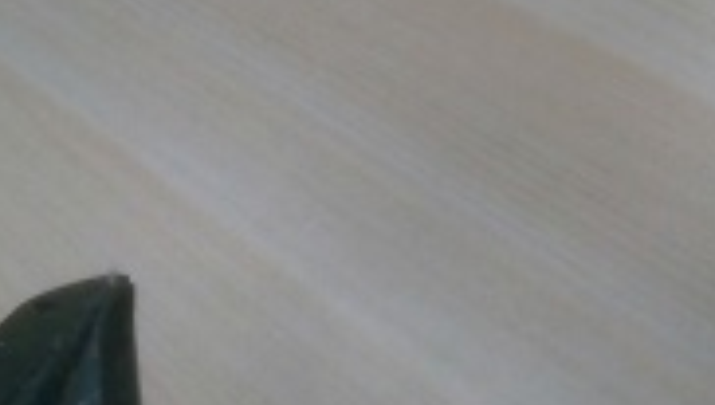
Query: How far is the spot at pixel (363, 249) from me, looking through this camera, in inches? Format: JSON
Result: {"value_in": 6.3}
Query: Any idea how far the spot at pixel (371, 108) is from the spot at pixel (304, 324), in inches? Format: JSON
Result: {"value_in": 2.0}
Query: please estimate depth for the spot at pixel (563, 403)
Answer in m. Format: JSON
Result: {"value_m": 0.139}
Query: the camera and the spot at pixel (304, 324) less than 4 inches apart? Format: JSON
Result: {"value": false}
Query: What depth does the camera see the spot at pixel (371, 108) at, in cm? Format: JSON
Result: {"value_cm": 17.8}
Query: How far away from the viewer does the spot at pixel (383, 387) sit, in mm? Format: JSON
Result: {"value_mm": 143}
